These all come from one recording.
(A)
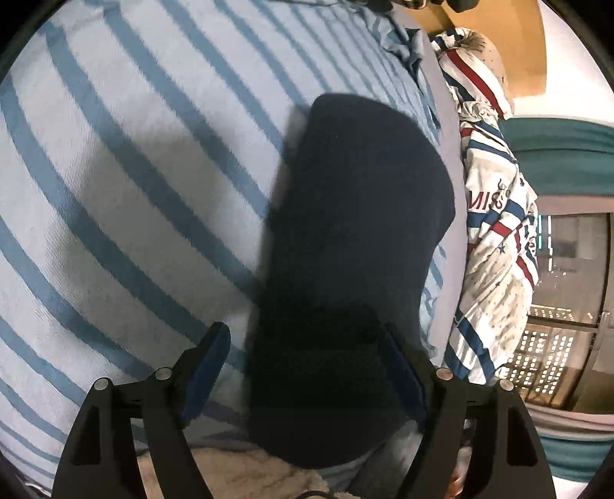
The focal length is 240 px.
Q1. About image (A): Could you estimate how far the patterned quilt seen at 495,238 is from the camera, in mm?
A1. About 474mm

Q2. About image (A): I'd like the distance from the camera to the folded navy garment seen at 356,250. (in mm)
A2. About 143mm

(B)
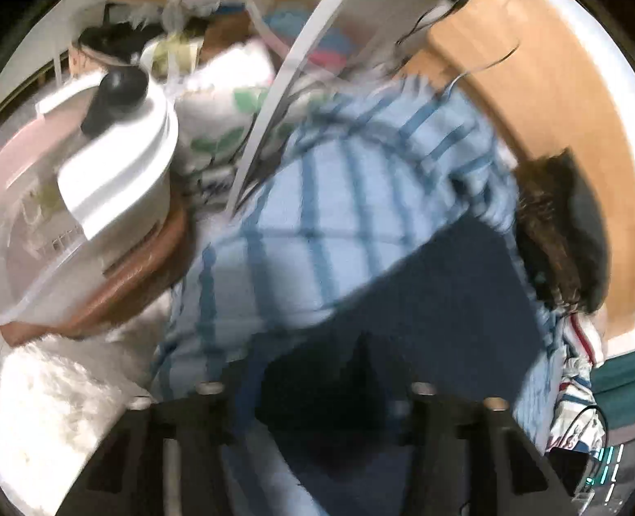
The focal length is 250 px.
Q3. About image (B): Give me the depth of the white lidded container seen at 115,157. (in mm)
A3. About 143mm

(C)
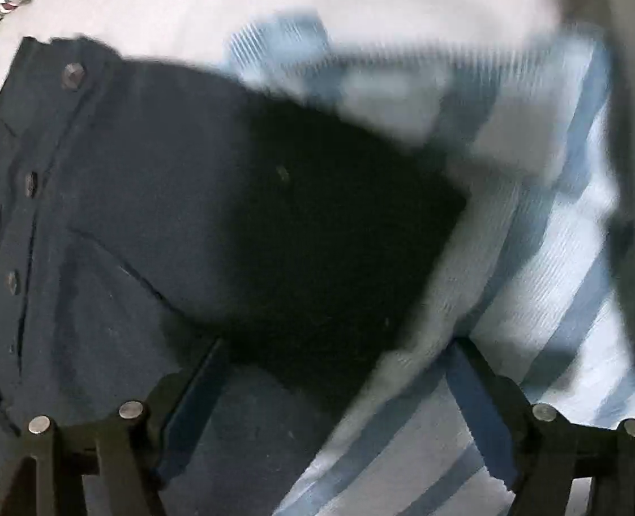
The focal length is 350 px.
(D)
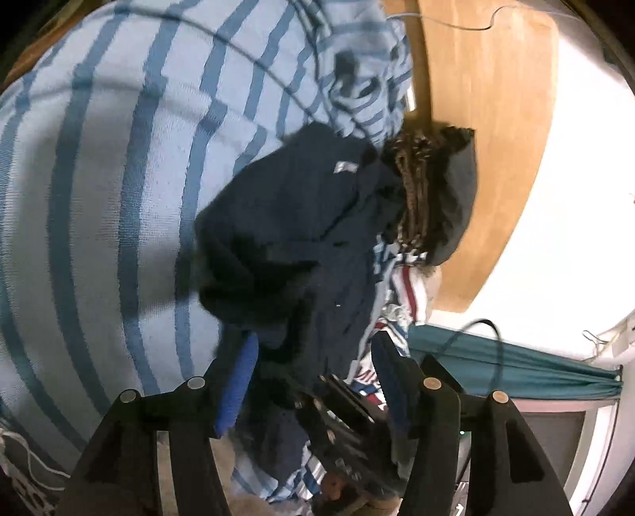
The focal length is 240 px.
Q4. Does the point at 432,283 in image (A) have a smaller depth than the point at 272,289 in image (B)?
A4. No

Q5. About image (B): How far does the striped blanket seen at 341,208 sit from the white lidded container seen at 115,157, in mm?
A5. About 197mm

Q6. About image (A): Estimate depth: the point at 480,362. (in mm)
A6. About 438mm

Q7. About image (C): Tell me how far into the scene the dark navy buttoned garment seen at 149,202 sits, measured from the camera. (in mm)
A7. About 137mm

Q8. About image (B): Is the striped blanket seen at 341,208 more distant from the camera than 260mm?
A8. No

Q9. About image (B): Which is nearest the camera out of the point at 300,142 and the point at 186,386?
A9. The point at 186,386

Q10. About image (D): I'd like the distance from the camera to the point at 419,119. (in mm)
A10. About 503mm

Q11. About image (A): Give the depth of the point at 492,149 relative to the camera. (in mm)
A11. About 459mm

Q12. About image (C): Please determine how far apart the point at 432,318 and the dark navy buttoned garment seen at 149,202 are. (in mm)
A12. About 121mm

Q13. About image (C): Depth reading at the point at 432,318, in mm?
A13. About 105mm

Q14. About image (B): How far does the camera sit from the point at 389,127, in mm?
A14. About 241mm

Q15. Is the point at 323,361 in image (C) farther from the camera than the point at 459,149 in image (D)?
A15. No

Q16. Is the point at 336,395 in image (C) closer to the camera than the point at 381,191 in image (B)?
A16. Yes

